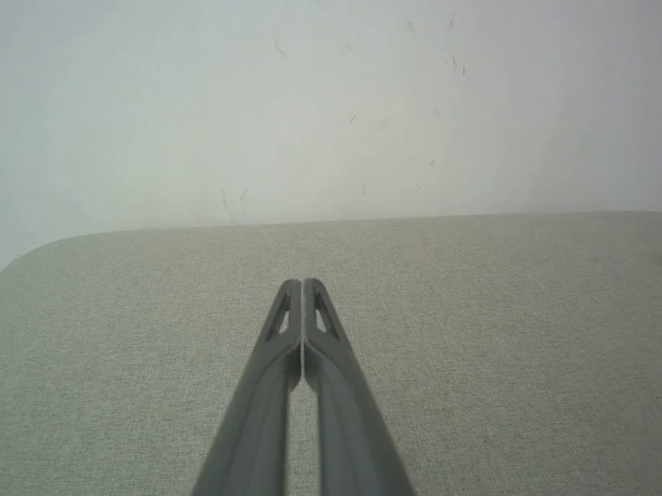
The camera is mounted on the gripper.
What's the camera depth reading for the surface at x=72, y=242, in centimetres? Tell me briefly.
Estimated at 46.2 centimetres.
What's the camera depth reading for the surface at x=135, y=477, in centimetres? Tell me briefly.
Estimated at 19.8 centimetres.
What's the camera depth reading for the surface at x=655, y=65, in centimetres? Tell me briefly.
Estimated at 57.1 centimetres.
